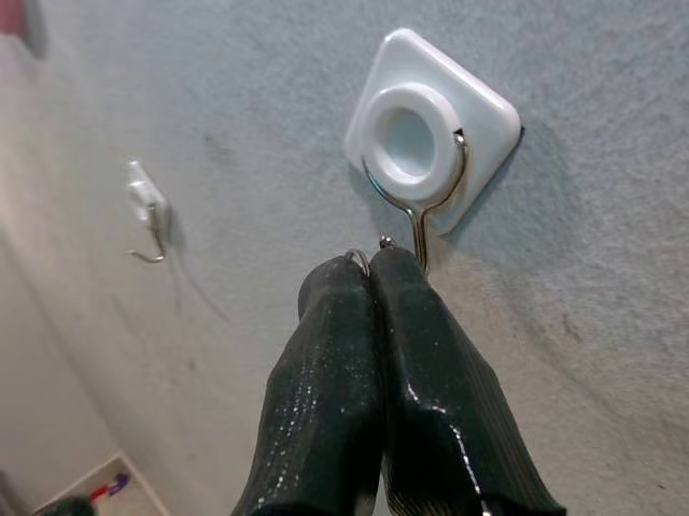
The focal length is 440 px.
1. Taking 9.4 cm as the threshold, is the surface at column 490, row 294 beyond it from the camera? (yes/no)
Yes.
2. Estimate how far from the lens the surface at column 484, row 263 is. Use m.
0.12 m.
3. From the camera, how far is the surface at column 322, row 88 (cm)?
13 cm.
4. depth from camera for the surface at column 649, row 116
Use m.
0.08 m.
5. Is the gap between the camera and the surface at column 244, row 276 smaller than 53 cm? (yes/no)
Yes.
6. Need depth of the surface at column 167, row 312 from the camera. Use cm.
35 cm.
